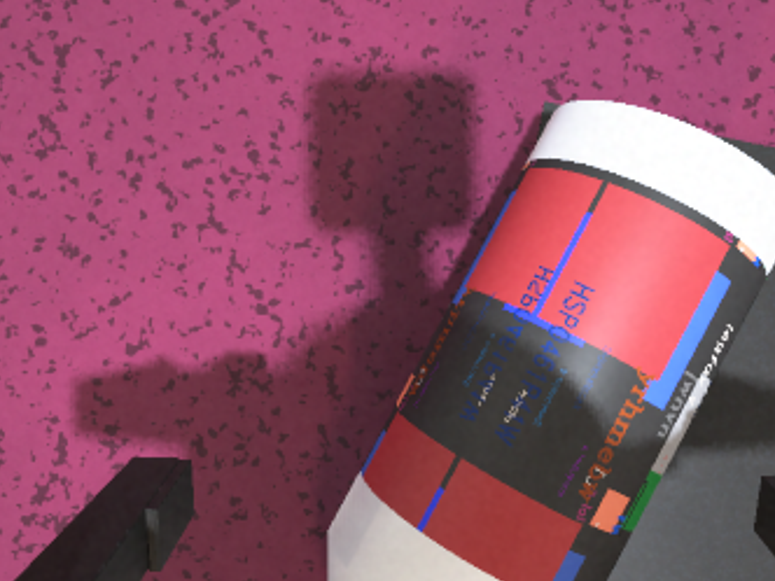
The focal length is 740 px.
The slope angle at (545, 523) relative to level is 8 degrees.
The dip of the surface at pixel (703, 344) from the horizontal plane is 36 degrees.
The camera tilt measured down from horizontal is 88 degrees.
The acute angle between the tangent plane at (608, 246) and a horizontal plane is 20 degrees.
